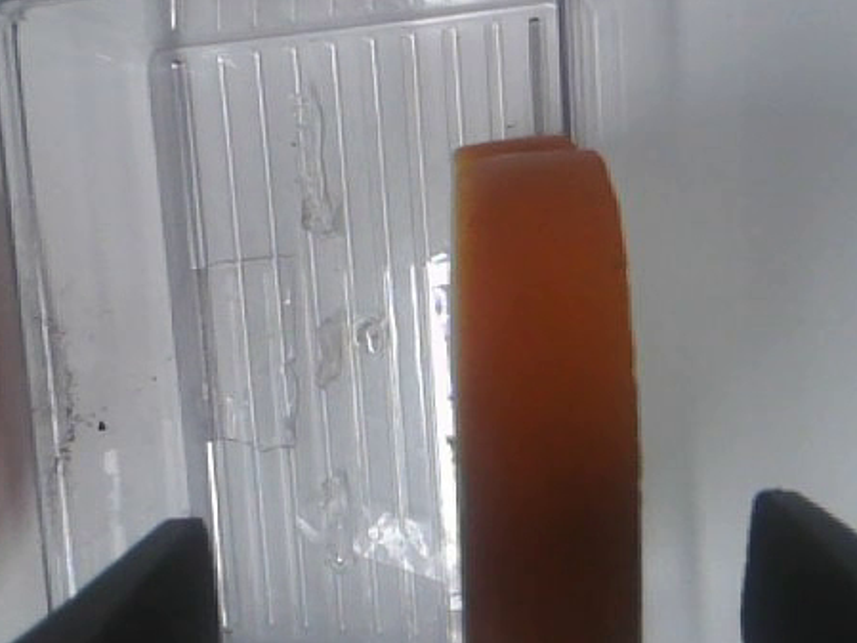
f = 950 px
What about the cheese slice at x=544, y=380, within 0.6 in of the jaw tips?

no

